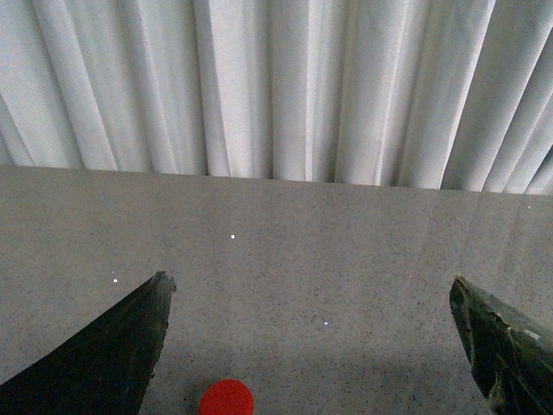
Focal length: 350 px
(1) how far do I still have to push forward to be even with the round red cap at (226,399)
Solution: ~62 millimeters.
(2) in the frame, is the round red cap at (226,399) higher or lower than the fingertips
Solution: Lower.
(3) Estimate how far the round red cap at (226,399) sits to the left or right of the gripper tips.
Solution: Left by 43 millimeters.
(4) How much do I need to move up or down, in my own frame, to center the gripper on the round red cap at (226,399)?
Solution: Down by 160 millimeters.
